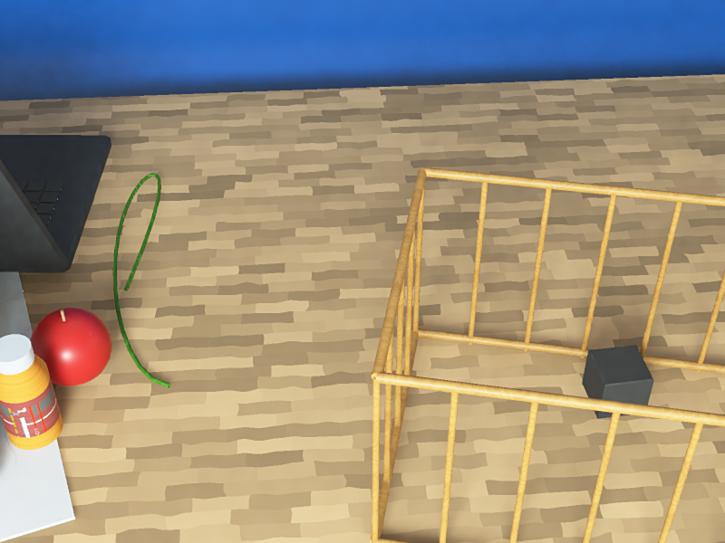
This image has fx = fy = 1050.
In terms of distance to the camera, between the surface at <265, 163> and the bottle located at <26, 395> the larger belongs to the surface at <265, 163>.
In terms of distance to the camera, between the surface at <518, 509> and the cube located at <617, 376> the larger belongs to the cube located at <617, 376>.
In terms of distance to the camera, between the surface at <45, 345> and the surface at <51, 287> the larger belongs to the surface at <51, 287>.
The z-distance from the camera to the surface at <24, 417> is 0.813 m.
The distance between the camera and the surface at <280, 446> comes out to 0.844 m.
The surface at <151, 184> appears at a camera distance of 1.114 m.
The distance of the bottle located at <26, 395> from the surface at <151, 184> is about 0.367 m.
